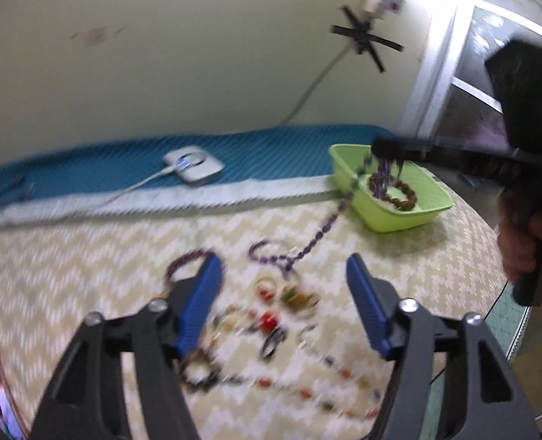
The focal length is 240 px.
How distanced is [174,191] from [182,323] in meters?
0.252

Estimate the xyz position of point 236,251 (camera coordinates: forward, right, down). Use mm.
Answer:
(243, -35, 32)

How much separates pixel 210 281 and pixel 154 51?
35.4cm

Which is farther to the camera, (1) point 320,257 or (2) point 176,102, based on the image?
(2) point 176,102

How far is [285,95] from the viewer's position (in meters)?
0.412

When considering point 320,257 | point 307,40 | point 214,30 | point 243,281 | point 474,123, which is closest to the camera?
point 243,281

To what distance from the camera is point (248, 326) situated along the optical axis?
0.616ft

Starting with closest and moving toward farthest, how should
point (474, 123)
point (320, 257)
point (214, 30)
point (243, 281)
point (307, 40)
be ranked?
point (243, 281) < point (320, 257) < point (214, 30) < point (307, 40) < point (474, 123)

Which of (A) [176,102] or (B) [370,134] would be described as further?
(B) [370,134]

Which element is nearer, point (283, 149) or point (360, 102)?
point (283, 149)

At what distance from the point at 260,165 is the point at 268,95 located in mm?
146

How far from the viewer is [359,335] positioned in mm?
191

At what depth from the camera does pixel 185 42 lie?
10.74 inches

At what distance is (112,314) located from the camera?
165mm

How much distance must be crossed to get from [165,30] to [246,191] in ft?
0.913

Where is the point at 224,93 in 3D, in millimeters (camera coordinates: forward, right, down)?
(365, -82, -216)

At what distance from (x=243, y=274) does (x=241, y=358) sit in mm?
82

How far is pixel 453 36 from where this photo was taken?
1.167 ft

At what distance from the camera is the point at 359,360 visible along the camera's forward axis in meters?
0.172

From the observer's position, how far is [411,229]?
1.010 ft

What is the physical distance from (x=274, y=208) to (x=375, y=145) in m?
0.165

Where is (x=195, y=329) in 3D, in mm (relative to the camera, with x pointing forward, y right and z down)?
(77, -27, 40)

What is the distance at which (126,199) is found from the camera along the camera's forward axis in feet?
0.876
